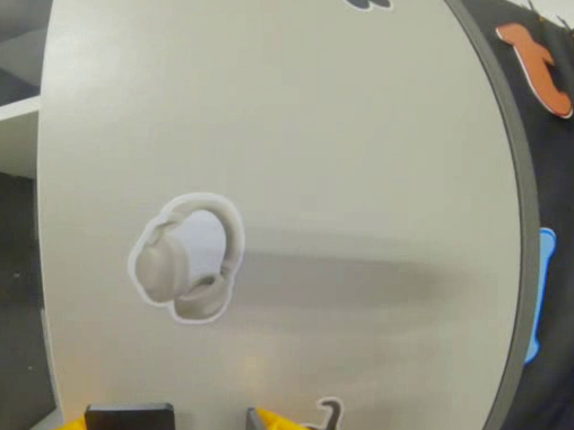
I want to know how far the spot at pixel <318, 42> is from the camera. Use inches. ~6.2 in.
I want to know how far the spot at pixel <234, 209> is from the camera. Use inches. ~5.6 in.
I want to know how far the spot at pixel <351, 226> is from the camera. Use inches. ~5.9 in.
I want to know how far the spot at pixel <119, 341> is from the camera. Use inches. ~4.9 in.
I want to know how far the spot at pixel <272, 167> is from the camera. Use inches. ~5.7 in.
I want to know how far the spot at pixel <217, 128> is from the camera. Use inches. ~5.6 in.
